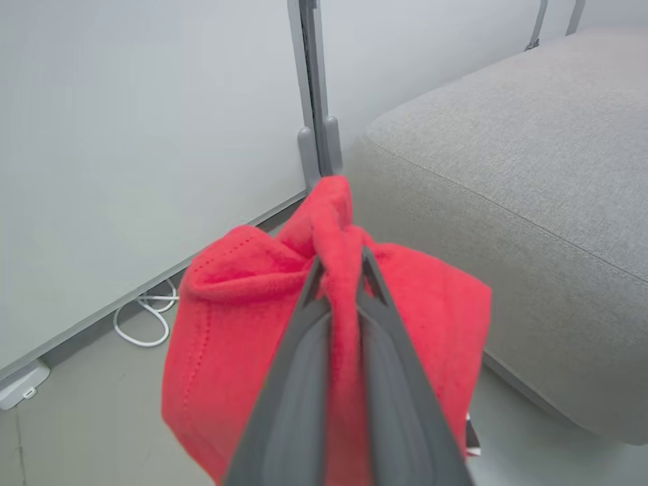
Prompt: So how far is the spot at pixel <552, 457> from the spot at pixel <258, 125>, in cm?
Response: 75.9 cm.

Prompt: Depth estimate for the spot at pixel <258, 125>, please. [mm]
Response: 675 mm.

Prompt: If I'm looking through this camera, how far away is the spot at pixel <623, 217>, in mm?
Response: 299 mm.

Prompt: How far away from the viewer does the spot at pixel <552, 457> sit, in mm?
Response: 453 mm.

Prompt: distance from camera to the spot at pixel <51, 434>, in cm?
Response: 58.2 cm.

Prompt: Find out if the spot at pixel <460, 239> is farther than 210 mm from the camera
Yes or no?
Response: Yes.

